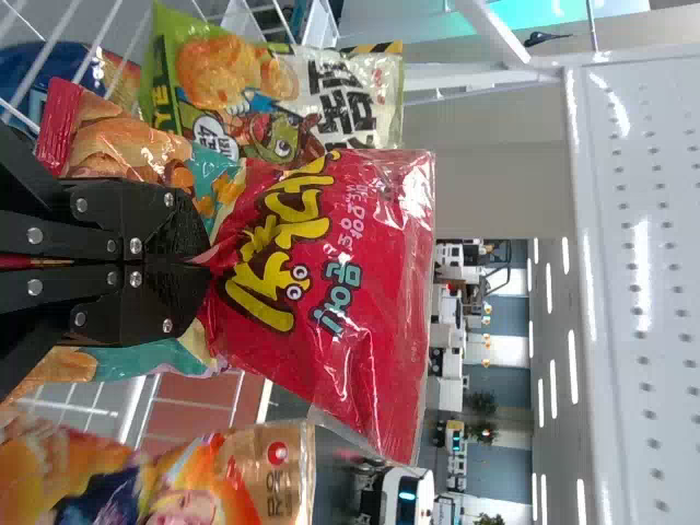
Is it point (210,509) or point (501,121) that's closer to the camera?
Point (210,509)
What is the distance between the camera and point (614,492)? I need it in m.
0.246 m
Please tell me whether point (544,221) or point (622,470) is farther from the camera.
Point (544,221)
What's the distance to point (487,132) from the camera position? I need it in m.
1.722 m
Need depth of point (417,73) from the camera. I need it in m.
0.423 m
